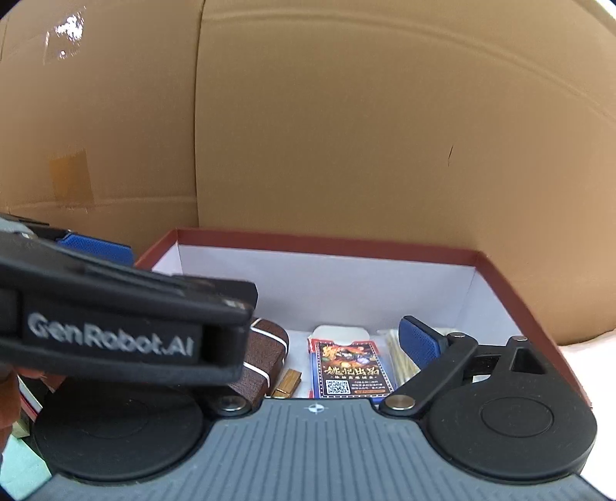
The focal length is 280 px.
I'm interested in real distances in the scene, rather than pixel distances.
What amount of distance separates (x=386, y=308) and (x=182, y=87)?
9.43 inches

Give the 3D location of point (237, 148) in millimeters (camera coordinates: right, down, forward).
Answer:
(-57, -79, 199)

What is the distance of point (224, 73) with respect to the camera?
17.4 centimetres

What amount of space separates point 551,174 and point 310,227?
207 mm

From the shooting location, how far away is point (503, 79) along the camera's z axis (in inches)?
6.03

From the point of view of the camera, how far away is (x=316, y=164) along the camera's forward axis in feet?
0.65

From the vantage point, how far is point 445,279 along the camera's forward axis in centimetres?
21.9

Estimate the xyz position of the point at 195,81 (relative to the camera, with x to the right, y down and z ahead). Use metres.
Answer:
(-0.091, -0.131, 0.177)

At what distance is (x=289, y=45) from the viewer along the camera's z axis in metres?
0.16

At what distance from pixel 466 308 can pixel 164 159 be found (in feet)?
0.91

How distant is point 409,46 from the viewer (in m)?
0.15

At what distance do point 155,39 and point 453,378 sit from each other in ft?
0.91

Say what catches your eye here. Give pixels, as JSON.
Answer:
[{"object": "card deck", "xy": [349, 370]}, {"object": "cotton swab pack", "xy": [400, 358]}, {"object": "wooden clip", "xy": [287, 384]}]

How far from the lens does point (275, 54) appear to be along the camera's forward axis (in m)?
0.17

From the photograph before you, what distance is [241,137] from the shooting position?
195 millimetres

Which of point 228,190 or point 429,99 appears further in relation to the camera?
point 228,190

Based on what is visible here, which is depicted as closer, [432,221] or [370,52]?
[370,52]
